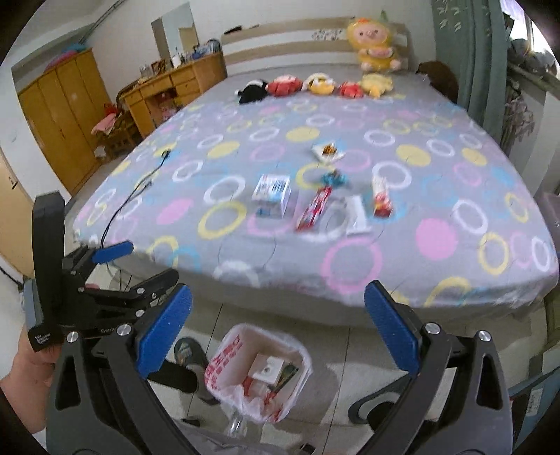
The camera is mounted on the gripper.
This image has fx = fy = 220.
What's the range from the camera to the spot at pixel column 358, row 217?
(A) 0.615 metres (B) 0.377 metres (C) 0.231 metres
(B) 0.377 metres
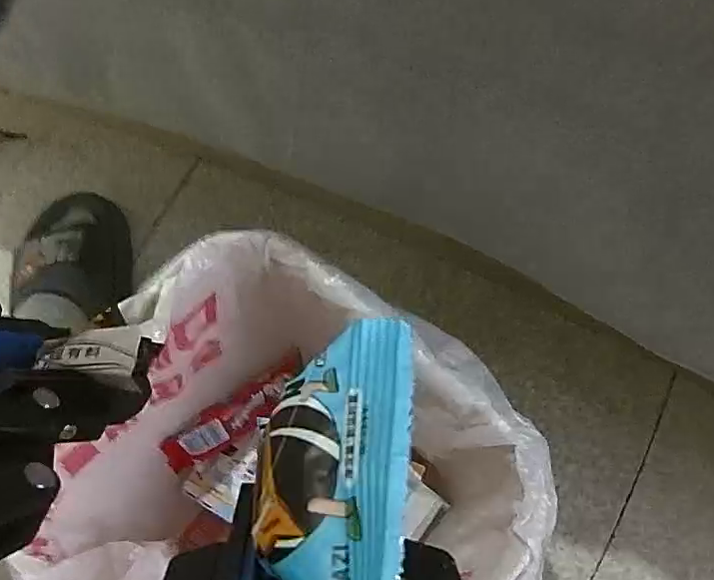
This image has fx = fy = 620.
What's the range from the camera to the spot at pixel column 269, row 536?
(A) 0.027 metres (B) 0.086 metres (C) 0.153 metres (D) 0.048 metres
(B) 0.086 metres
